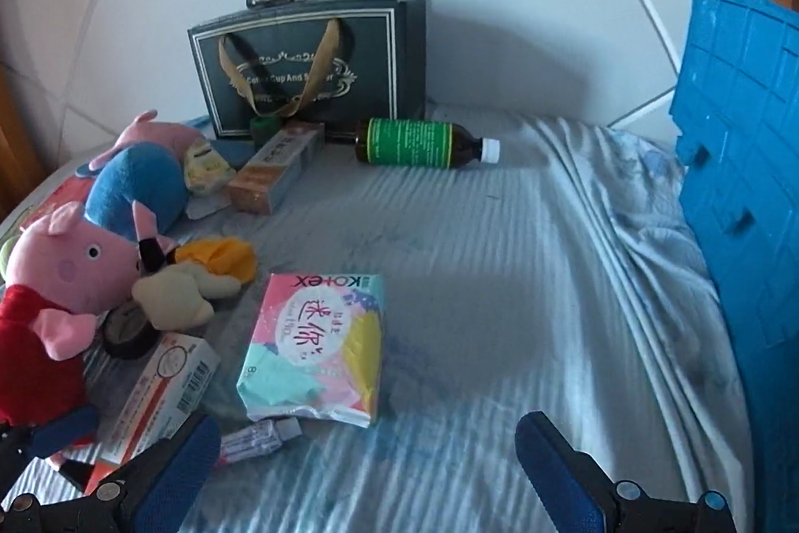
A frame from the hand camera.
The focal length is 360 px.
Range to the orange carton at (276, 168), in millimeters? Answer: 317
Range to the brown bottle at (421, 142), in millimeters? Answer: 318
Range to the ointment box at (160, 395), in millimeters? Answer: 185
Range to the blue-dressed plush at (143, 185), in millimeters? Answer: 259
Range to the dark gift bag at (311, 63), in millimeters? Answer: 311
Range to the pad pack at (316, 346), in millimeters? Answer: 177
